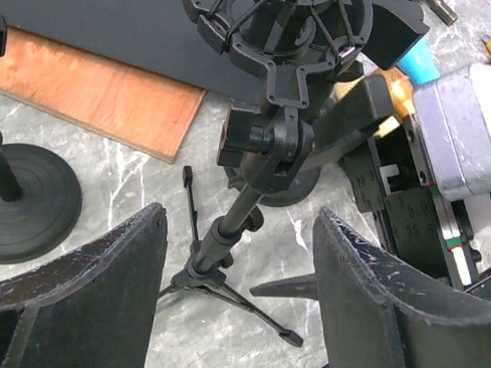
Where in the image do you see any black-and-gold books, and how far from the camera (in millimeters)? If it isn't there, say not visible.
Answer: not visible
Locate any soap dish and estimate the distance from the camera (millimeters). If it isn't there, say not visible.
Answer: not visible
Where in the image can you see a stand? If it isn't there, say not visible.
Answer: 275,124
